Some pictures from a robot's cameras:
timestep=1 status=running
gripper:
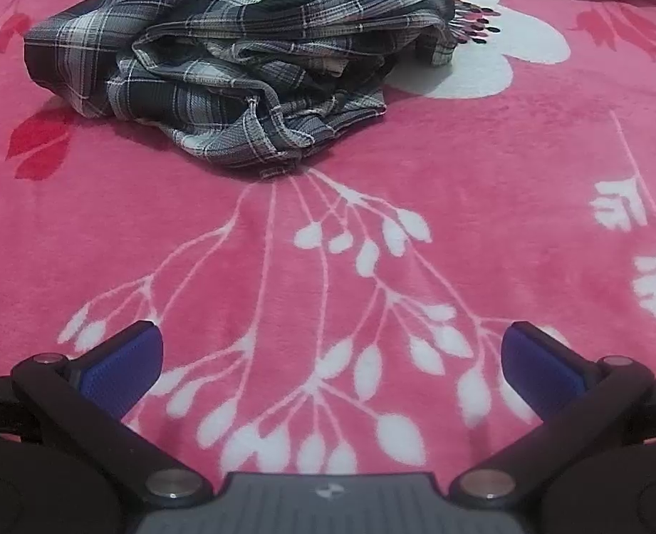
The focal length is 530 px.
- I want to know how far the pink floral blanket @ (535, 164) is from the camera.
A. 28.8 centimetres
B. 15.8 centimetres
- A
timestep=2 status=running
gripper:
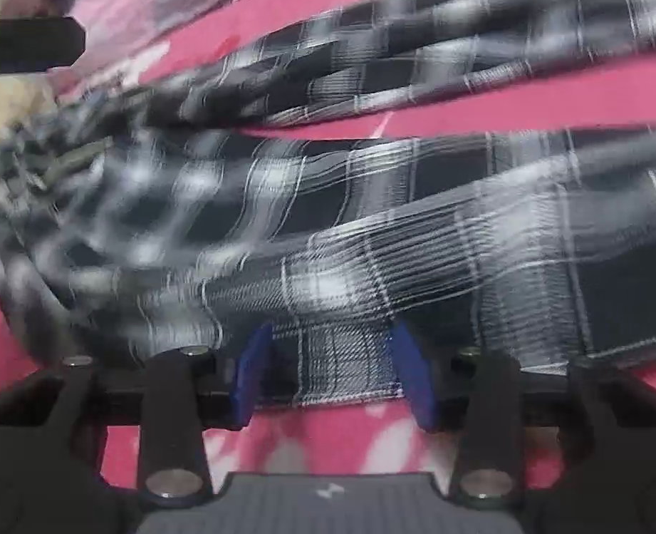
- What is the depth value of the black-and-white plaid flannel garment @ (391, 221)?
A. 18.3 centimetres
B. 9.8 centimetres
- A
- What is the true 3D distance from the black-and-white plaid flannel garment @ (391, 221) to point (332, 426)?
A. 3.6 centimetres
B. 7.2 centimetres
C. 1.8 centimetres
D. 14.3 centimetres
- B
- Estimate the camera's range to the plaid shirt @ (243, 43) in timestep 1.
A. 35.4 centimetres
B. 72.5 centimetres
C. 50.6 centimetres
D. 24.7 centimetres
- D
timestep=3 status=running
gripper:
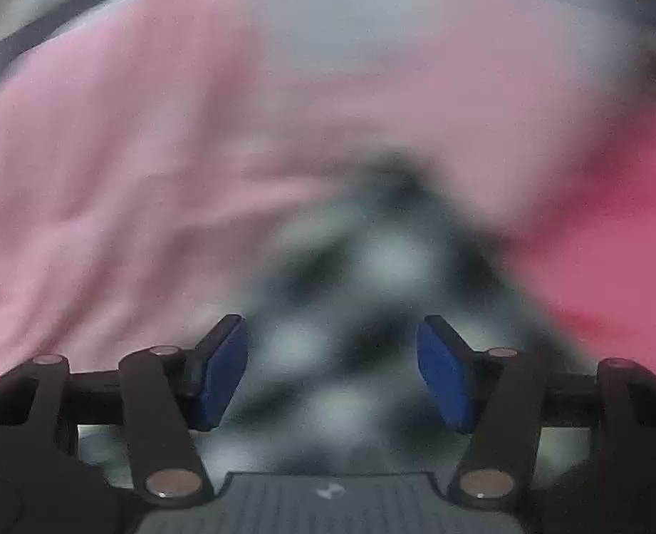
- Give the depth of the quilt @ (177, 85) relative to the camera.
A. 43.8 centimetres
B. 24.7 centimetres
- B
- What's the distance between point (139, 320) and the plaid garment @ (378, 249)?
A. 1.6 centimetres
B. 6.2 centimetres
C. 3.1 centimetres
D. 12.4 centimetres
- D
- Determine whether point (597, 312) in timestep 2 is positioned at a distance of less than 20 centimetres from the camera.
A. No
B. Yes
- B
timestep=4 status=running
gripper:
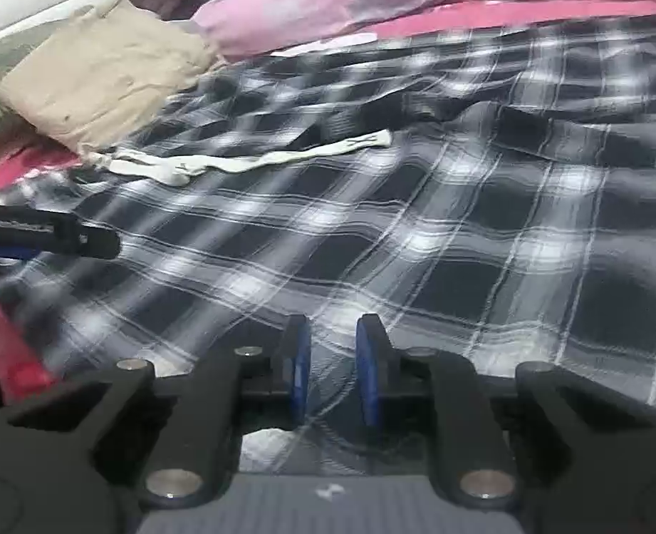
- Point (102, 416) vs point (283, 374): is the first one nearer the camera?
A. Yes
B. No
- A
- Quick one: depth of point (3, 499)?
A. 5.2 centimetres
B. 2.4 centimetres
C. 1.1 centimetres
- A
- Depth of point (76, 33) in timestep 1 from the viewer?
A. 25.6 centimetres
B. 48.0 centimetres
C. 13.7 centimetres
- A
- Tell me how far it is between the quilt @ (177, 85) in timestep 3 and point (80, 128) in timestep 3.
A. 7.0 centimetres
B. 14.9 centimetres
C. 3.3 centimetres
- A
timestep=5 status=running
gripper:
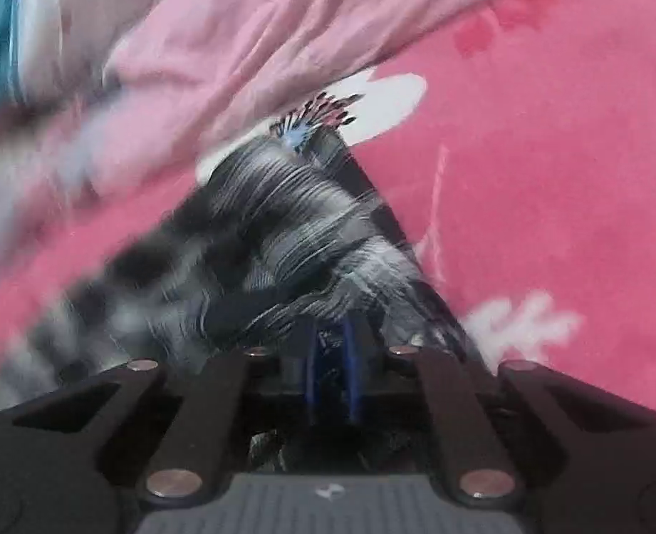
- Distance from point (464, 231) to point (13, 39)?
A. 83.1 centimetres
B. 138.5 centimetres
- A
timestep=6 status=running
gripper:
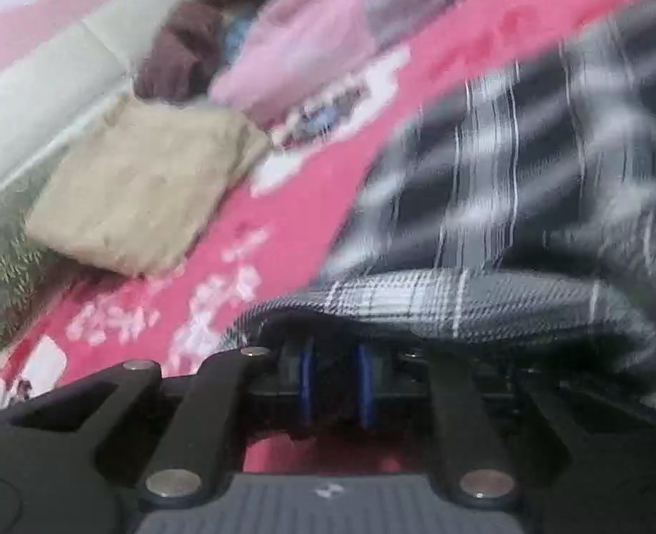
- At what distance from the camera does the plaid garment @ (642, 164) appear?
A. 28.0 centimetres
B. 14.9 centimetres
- B
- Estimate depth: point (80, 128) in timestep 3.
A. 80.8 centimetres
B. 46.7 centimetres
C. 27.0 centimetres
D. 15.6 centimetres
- C
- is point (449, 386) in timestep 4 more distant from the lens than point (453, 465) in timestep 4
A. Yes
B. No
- A
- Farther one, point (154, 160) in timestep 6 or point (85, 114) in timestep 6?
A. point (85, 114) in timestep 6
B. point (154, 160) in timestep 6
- A
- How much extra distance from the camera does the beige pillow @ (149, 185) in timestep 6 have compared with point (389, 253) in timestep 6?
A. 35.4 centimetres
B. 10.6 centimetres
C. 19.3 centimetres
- A
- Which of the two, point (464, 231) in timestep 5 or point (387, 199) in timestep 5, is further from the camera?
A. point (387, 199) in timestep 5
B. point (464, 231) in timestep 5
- A
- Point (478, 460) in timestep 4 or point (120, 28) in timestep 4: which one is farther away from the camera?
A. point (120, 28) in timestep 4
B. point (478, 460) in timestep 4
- A
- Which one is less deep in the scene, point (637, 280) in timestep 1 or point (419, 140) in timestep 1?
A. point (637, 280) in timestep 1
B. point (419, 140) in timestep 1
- A
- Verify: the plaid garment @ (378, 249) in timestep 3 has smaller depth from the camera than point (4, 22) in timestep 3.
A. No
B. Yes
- B
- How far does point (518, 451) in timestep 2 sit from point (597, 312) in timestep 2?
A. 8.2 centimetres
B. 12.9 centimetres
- A
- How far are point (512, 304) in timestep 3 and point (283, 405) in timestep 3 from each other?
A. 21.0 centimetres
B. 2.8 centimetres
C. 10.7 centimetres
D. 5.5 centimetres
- C
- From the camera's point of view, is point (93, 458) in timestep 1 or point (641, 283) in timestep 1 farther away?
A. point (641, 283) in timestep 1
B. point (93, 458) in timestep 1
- A
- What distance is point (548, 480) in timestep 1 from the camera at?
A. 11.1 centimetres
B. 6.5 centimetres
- B
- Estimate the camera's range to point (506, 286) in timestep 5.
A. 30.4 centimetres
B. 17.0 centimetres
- B
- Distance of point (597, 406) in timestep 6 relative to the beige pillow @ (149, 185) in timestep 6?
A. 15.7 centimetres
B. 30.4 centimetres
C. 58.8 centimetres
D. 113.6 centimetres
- C
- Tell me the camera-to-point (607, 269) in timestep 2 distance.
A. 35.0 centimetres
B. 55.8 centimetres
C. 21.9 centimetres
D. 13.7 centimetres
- D
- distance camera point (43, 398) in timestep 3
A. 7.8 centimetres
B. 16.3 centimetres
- A
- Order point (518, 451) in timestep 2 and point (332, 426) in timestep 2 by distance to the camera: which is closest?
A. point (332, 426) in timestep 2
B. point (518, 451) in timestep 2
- B
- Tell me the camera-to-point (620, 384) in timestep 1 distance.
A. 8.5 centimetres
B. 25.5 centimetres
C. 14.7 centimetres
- A
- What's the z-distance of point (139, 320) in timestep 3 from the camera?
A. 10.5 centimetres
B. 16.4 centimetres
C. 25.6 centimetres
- C
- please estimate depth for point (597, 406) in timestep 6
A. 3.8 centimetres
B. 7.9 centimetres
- B
